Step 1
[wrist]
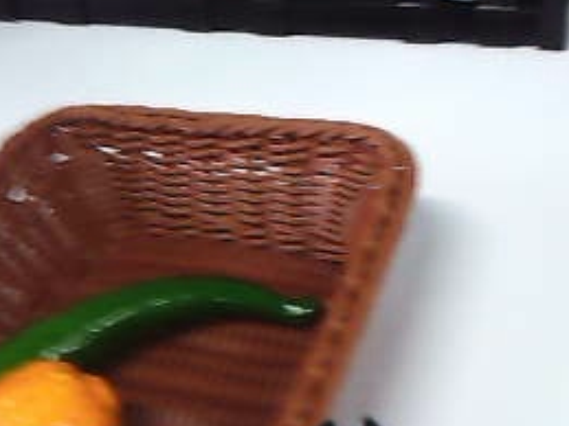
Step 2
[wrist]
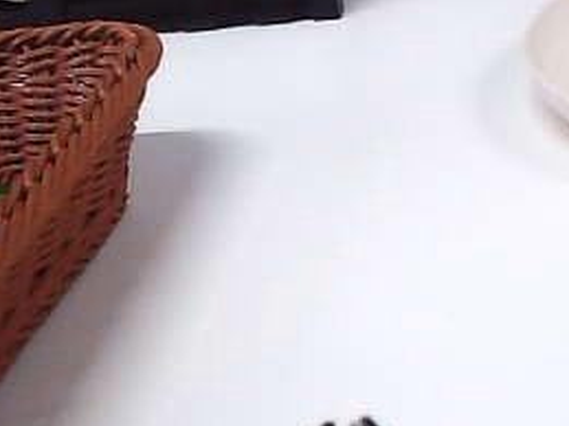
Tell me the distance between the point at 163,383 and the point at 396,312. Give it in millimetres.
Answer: ~80 mm
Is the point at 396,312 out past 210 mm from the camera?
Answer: yes
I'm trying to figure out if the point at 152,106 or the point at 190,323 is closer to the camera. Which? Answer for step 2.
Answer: the point at 190,323
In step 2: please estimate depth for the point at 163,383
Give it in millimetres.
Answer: ~324 mm
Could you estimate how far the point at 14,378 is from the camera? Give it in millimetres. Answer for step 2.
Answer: ~341 mm
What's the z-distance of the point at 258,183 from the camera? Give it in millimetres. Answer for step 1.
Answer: ~454 mm
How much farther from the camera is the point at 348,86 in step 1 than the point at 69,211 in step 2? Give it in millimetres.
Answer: 221 mm
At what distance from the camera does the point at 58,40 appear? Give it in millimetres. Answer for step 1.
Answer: ~673 mm
